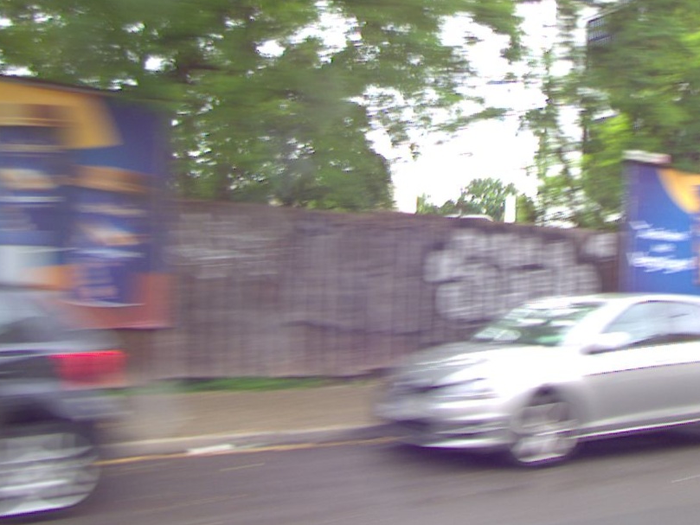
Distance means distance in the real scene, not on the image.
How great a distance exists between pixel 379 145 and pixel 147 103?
64.0 ft

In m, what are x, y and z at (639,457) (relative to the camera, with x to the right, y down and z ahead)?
(2.50, 1.61, 7.15)

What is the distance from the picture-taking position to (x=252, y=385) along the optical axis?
32.9 feet

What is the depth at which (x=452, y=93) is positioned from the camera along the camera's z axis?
31.9 feet

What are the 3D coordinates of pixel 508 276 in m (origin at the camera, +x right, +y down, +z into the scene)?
(2.37, 0.20, 12.58)

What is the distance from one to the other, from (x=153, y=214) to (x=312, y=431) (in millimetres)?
3368

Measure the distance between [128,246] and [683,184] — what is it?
942 cm

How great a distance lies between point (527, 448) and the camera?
6910 millimetres

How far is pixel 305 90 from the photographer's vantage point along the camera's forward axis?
10.5 meters

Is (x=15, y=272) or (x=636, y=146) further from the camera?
(x=636, y=146)

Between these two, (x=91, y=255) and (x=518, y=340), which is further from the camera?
(x=91, y=255)

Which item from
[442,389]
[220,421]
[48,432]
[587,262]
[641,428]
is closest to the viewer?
[48,432]

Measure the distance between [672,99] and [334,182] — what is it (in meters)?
6.94

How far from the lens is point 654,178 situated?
14.0 metres

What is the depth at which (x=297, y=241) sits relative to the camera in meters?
10.9

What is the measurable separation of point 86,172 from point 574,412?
5.87 meters

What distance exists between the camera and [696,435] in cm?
811

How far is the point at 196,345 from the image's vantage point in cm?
1025

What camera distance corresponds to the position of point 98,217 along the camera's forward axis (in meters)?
9.74

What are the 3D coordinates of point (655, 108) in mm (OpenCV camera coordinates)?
(4904, -2364, 13455)

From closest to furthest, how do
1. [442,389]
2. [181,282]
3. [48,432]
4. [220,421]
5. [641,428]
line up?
[48,432] < [442,389] < [220,421] < [641,428] < [181,282]

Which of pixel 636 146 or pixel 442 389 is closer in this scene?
pixel 442 389

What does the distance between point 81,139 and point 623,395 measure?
20.7ft
